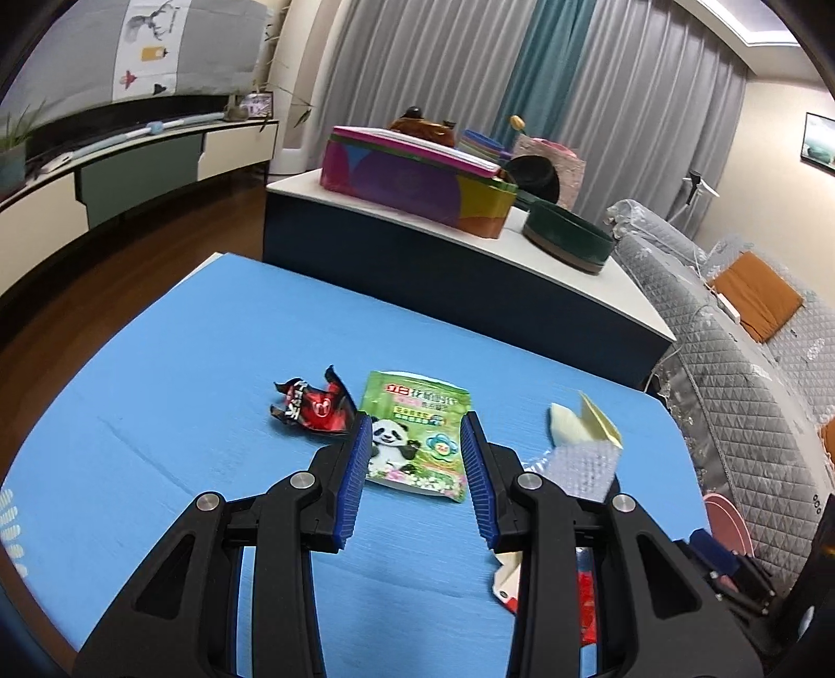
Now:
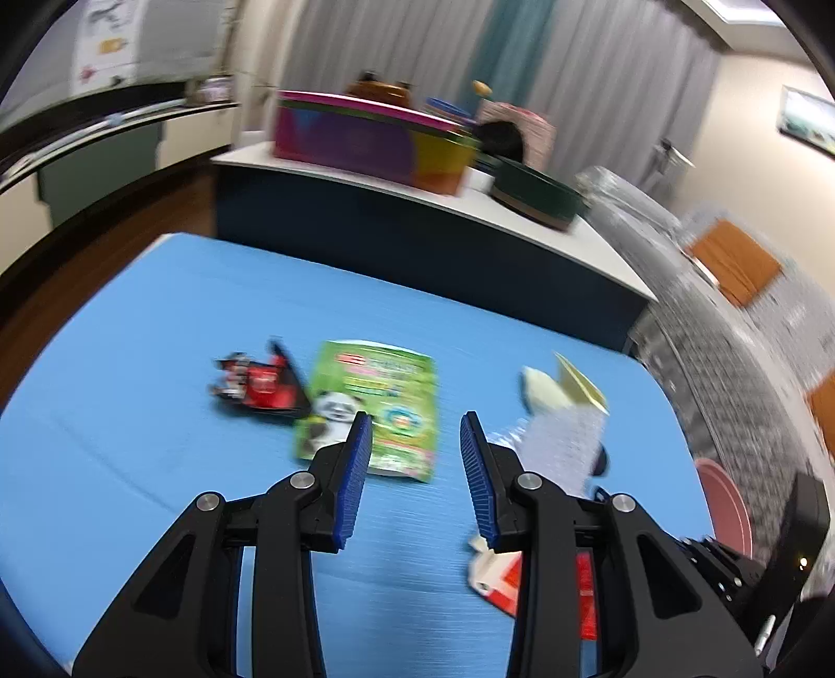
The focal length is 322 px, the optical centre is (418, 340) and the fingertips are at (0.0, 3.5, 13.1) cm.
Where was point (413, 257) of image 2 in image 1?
[452, 294]
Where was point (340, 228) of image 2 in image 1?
[384, 263]
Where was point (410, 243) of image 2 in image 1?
[449, 282]
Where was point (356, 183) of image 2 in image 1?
[402, 223]
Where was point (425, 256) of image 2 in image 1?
[463, 294]
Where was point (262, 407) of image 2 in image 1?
[318, 429]
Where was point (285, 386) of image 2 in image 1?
[338, 411]
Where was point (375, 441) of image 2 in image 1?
[418, 464]
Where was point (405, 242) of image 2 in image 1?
[445, 280]
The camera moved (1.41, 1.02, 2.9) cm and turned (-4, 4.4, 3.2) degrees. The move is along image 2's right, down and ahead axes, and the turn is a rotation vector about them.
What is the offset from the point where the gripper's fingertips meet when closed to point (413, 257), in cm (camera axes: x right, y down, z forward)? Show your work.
Match in image 1: (452, 294)
Lens distortion: too large to triangulate
Estimated depth ≈ 34.5 cm
Right of the camera ≈ -0.5 cm
Down from the camera ≈ -9.1 cm
Offset = (right, down, depth) - fingertips = (-0.5, -9.1, 34.5) - (0.0, 3.5, 13.1) = (-0.5, -12.6, 21.4) cm
Would closing now pinch that exact spot? no
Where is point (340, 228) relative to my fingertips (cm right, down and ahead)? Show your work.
Match in image 1: (384, 263)
Lens distortion: too large to triangulate
Estimated depth ≈ 32.9 cm
Right of the camera ≈ -8.5 cm
Down from the camera ≈ -12.2 cm
Offset = (right, down, depth) - fingertips = (-8.5, -12.2, 32.9) - (0.0, 3.5, 13.1) = (-8.5, -15.7, 19.8) cm
Would closing now pinch that exact spot? no
